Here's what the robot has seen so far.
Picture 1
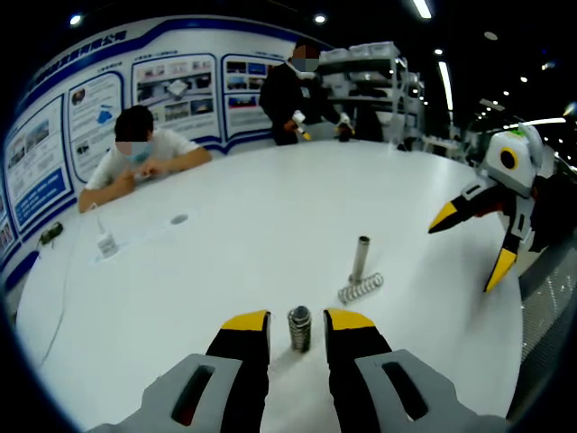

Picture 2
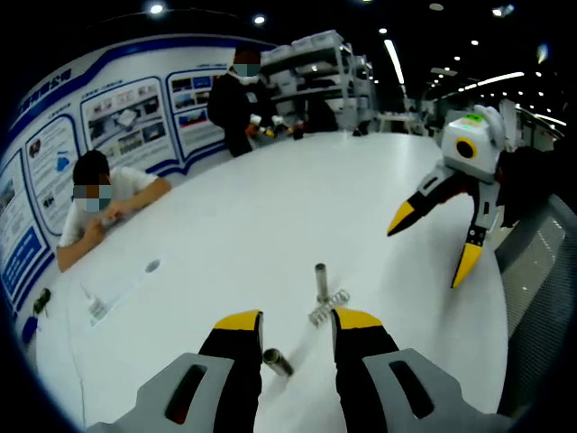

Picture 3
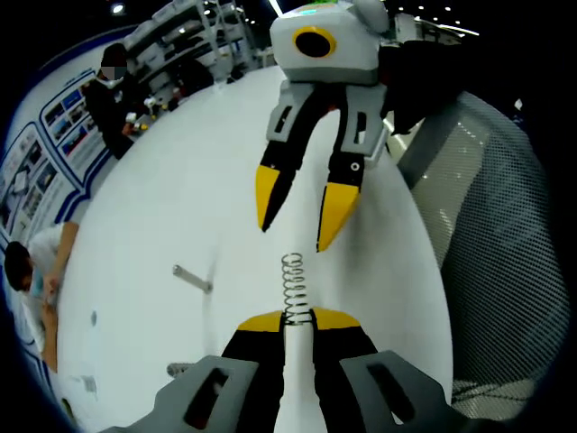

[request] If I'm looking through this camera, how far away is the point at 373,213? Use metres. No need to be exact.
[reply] 0.22 m.
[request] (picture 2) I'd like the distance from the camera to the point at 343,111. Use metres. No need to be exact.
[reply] 1.87 m.
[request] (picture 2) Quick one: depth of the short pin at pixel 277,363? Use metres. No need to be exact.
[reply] 0.12 m.
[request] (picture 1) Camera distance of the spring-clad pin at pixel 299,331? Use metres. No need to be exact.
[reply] 0.11 m.
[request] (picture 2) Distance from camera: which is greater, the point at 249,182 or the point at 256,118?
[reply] The point at 256,118.
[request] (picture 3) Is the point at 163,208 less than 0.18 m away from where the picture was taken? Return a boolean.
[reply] False
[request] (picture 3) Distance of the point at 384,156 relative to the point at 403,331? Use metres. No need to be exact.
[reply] 0.25 m.
